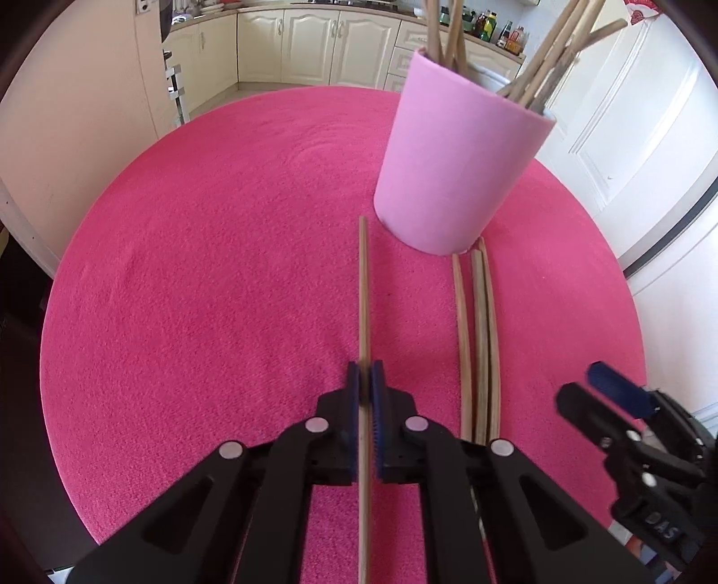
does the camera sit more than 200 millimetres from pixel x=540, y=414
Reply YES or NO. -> NO
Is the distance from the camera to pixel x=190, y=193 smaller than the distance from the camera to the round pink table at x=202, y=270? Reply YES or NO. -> NO
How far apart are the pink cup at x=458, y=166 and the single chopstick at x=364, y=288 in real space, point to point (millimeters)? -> 80 millimetres
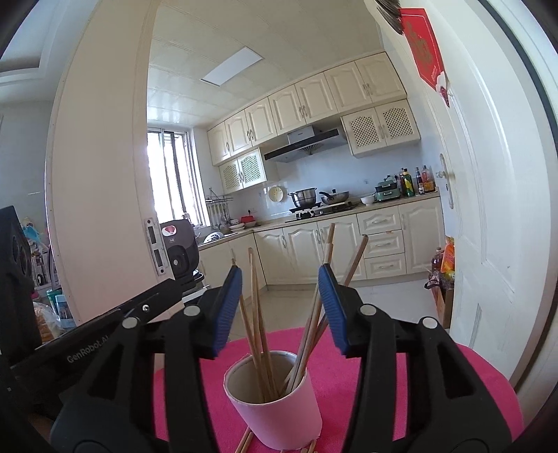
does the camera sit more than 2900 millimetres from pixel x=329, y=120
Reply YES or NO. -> NO
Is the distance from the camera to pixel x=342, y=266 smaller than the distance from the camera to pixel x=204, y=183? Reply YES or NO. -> YES
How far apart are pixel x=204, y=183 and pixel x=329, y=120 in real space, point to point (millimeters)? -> 1793 millimetres
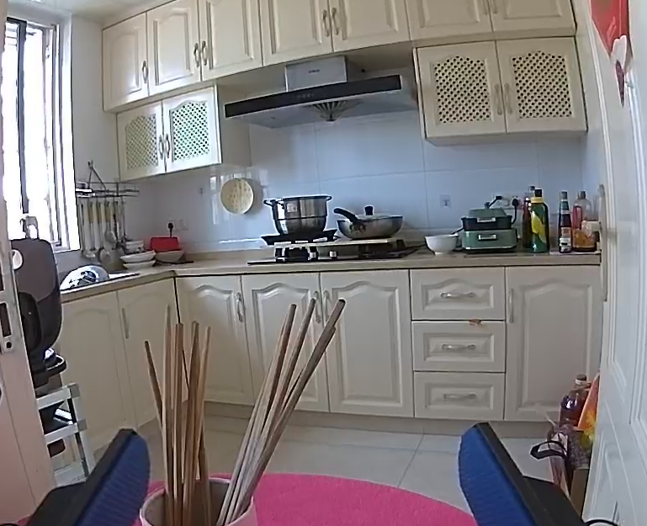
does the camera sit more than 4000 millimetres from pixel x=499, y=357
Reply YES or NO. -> NO
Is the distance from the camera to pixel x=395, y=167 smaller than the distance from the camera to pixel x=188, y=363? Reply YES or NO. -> NO
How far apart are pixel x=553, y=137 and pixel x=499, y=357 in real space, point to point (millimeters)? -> 1062 millimetres
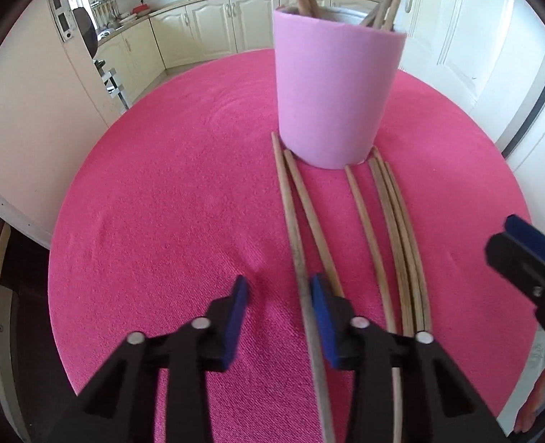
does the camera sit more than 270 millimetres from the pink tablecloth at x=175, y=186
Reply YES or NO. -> NO
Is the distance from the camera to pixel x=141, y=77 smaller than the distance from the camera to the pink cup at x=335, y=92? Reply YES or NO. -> NO
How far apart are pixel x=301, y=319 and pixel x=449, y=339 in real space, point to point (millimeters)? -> 109 millimetres
